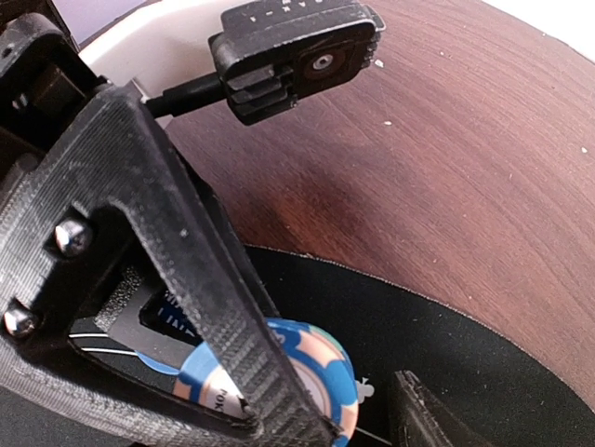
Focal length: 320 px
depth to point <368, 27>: 81 millimeters
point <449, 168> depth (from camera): 135 millimeters
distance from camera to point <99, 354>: 110 millimeters
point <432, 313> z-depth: 104 millimeters
